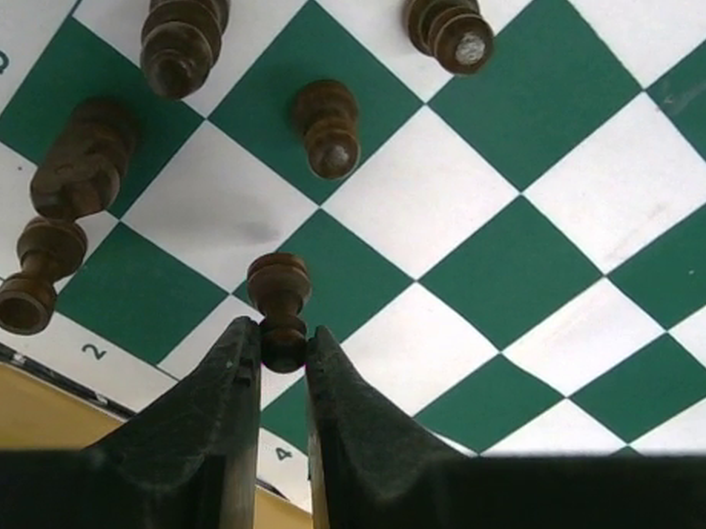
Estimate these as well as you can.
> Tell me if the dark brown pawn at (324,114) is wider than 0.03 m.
nope
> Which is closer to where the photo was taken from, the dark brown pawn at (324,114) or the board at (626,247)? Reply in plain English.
The dark brown pawn.
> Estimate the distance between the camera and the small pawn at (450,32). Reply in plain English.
Estimated at 0.124 m.
